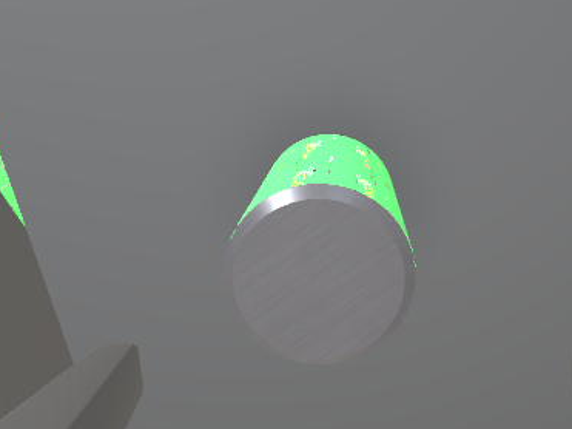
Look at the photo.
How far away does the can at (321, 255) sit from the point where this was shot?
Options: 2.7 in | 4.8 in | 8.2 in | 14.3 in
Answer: 8.2 in
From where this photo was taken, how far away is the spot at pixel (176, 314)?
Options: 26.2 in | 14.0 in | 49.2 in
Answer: 14.0 in
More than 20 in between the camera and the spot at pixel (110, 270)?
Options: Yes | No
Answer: No
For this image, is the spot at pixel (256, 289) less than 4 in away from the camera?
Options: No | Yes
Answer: No
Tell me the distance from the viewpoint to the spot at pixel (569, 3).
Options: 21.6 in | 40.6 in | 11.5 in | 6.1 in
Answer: 11.5 in
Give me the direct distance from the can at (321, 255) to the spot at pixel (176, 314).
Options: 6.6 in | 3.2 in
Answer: 6.6 in
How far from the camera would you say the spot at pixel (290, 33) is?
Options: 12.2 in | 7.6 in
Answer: 12.2 in
